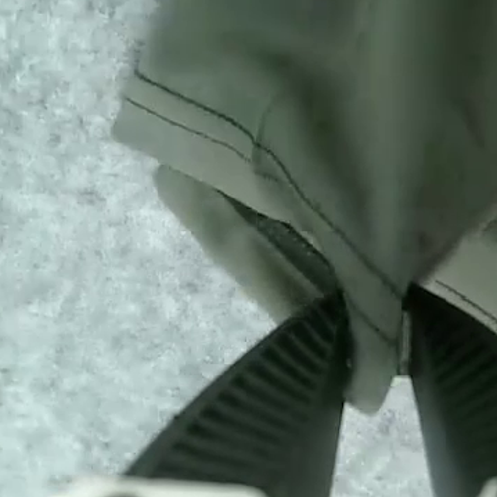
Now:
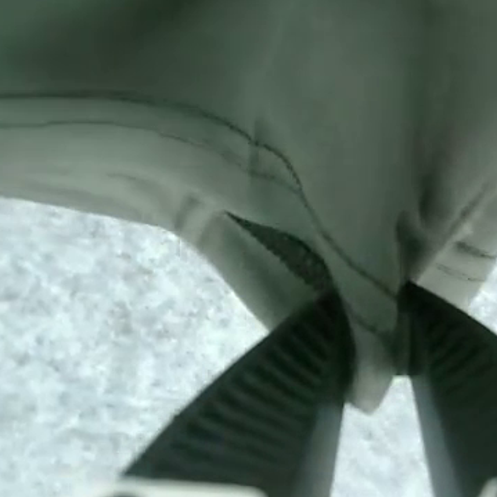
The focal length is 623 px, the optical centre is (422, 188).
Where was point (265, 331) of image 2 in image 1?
hidden
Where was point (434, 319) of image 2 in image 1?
on the gripper
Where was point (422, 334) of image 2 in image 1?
on the gripper
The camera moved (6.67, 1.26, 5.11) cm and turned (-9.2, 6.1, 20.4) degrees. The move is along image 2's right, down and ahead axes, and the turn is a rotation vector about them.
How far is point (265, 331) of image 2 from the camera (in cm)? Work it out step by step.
Same point in image 1: hidden, so can't triangulate
Estimated depth ≈ 17.7 cm
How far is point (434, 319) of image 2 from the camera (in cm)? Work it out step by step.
Same point in image 1: it moves with the camera, so can't triangulate
Estimated depth ≈ 12.0 cm
